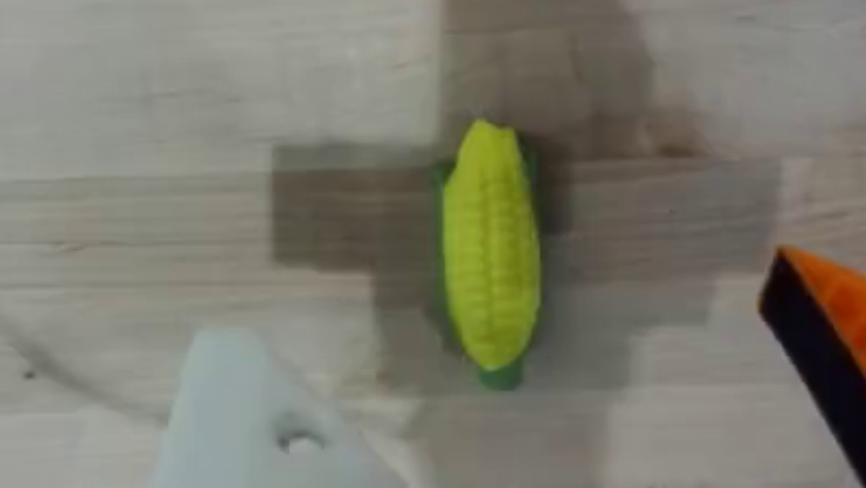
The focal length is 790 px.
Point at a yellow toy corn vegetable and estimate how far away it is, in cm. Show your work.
Pixel: (489, 236)
Edges: (490, 124), (490, 385)
Apparent span = 385 - 124 = 261 px
Actual span ≈ 9.3 cm
Depth = focal length · actual span / apparent span = 790 · 9.3 / 261 = 28.1 cm
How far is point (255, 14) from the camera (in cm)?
26.1
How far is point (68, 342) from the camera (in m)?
0.295
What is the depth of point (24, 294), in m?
0.289
